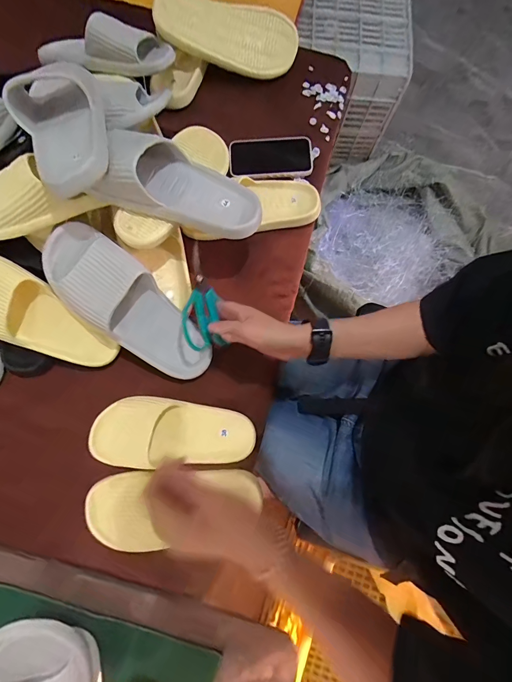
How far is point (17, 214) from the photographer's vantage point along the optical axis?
0.441 m

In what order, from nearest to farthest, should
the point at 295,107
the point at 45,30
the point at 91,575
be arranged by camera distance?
1. the point at 91,575
2. the point at 295,107
3. the point at 45,30

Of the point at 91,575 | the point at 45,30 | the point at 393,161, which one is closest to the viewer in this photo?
the point at 91,575

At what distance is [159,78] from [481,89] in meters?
1.484

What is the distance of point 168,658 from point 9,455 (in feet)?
1.191

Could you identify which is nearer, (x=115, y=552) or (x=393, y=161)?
(x=115, y=552)

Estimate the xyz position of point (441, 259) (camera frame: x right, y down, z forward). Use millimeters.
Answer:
(532, -234, 942)

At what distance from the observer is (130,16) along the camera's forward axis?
0.620m

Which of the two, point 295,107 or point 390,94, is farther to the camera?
point 390,94

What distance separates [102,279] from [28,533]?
1.230ft

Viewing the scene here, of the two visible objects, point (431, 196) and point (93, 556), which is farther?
point (431, 196)

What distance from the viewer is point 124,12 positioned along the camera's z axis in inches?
24.72

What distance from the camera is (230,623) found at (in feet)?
1.509

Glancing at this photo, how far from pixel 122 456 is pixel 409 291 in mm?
811

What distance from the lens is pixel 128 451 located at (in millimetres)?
473

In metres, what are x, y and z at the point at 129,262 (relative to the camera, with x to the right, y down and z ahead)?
(-0.177, -0.110, 0.459)

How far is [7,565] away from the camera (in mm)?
471

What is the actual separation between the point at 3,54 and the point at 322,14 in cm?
74.9

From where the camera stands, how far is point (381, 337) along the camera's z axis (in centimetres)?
40.4

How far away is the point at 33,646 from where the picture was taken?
0.397 m

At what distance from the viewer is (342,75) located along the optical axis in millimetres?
628

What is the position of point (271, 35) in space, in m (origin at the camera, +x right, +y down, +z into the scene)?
(0.028, -0.552, 0.593)

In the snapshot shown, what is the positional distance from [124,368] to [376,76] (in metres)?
0.826
